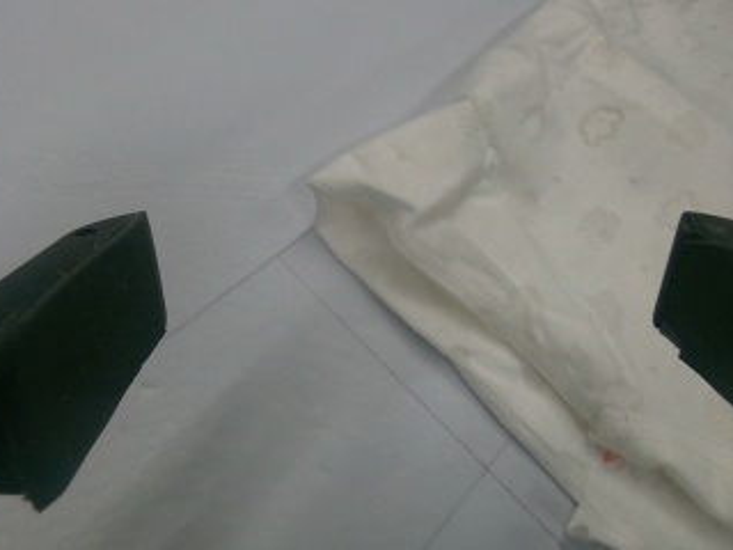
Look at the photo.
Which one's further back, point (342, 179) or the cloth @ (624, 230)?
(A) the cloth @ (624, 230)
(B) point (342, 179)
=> (A)
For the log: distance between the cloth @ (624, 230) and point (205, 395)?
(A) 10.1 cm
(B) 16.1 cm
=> (B)
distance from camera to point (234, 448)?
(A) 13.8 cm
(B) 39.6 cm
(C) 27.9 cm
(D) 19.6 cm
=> (A)
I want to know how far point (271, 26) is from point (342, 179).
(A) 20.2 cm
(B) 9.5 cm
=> (B)
